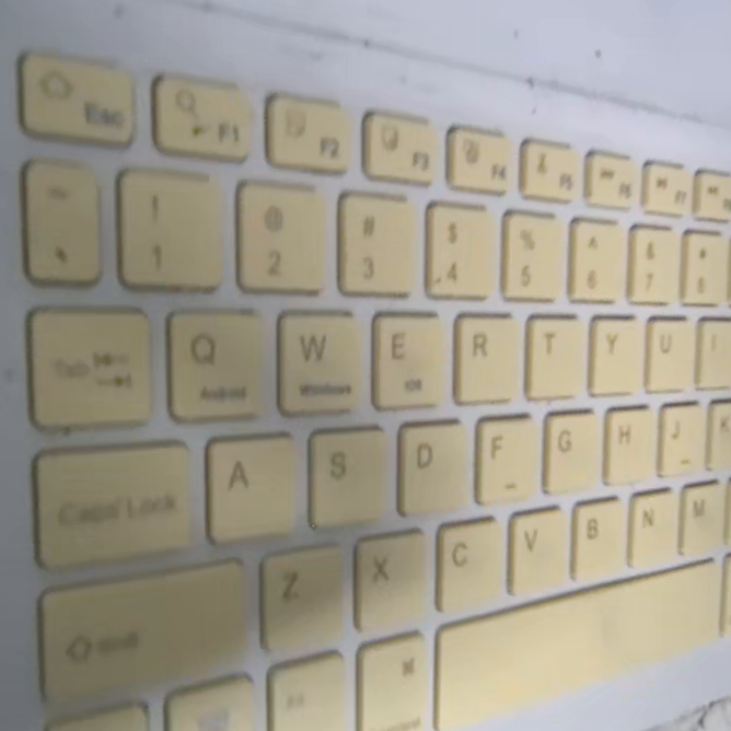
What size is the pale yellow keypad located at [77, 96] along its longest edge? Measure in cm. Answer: 1.4 cm
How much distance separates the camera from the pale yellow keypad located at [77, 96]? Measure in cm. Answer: 9.1 cm
